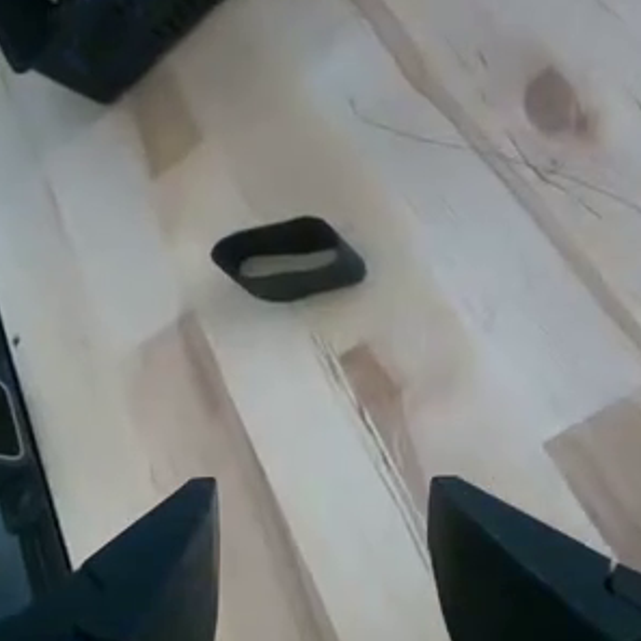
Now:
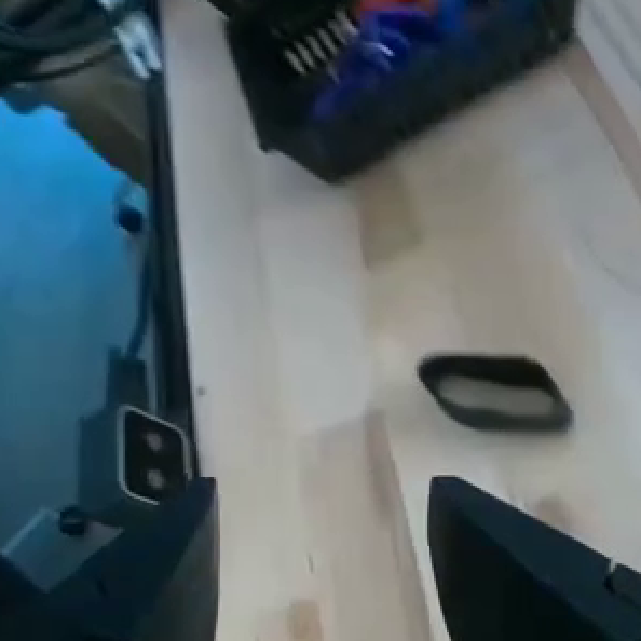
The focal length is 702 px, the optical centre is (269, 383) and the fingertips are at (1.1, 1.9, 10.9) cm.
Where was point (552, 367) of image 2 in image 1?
[334, 220]
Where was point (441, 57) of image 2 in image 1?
out of view
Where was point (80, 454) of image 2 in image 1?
out of view
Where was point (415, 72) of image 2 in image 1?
out of view
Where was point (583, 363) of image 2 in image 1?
[363, 211]
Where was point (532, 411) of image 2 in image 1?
[322, 263]
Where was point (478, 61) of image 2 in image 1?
out of view
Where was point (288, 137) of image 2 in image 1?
[39, 53]
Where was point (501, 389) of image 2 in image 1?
[297, 257]
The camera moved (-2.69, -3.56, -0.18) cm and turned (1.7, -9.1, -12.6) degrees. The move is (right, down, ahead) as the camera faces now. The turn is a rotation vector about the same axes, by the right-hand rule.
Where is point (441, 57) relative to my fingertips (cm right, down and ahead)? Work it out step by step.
Match in image 1: out of view, so can't triangulate
Depth ≈ 30.2 cm
Right of the camera ≈ 7.4 cm
Down from the camera ≈ -14.2 cm
From the fingertips = (right, down, depth) − fingertips = (7.4, -14.2, 30.2) − (1.1, 1.9, 10.9) = (6.3, -16.1, 19.3) cm
If I closed now, would that point be between the fingertips? no
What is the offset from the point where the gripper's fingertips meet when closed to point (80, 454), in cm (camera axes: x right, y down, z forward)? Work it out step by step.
Match in image 1: out of view, so can't triangulate
Depth ≈ 30.2 cm
Right of the camera = (x − centre x) × depth ÷ focal length = (80 − 269) × 30.2 ÷ 702 = -8.1 cm
Down from the camera = (y − centre y) × depth ÷ focal length = (454 − 383) × 30.2 ÷ 702 = 3.1 cm
From the fingertips = (right, down, depth) − fingertips = (-8.1, 3.1, 30.2) − (1.1, 1.9, 10.9) = (-9.2, 1.2, 19.3) cm
If I closed now, would that point be between the fingertips? no
